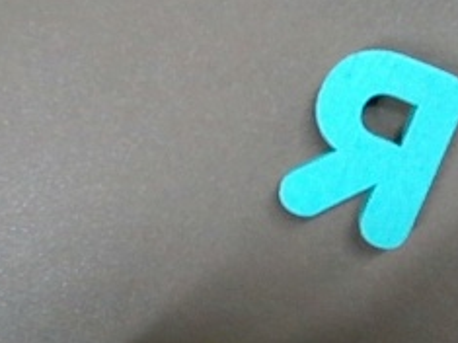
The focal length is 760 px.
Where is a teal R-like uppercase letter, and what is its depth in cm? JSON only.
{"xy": [363, 162], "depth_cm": 13.9}
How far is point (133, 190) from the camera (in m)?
0.150
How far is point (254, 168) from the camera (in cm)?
14.7
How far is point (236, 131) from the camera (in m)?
0.146
